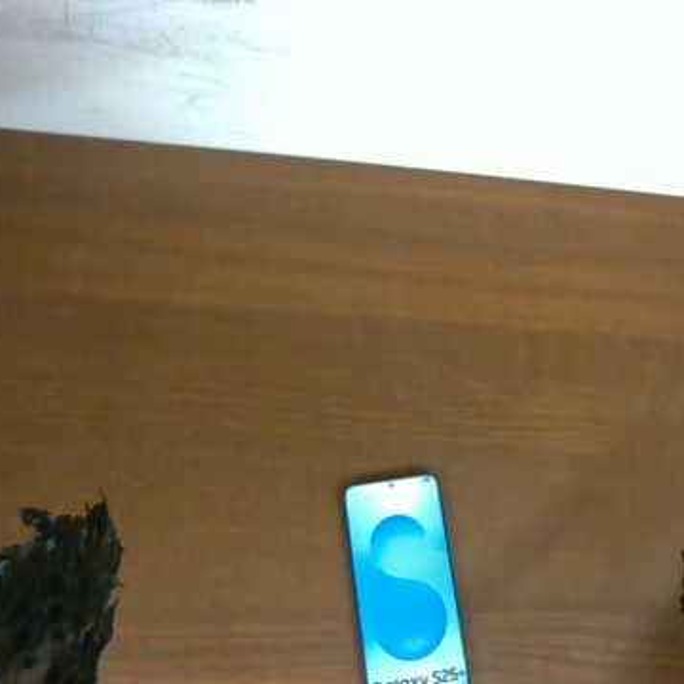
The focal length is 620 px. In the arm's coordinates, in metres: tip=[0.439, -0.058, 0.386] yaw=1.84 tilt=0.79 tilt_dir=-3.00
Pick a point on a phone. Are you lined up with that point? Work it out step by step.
Phone: at (409, 626)
Going straight down, the gripper lands at: (343, 554)
Offset right in the picture ≈ 0.050 m
Offset up in the picture ≈ -0.049 m
Picture right, in the arm's axes = (cos(yaw), sin(yaw)) = (cos(1.84), sin(1.84)) = (-0.266, 0.964)
Picture up, in the arm's axes = (-sin(yaw), cos(yaw)) = (-0.964, -0.266)
Move = offset right × picture right + offset up × picture up = 0.050 × (-0.266, 0.964) + (-0.049) × (-0.964, -0.266) = (0.034, 0.061) m
Goal = tip + move = (0.439, -0.058) + (0.034, 0.061) = (0.473, 0.003) m
Distance to move = √(0.034² + 0.061²) = 0.070 m
Lined up (within 0.02 m)? 0.070 ≥ 0.02, so no
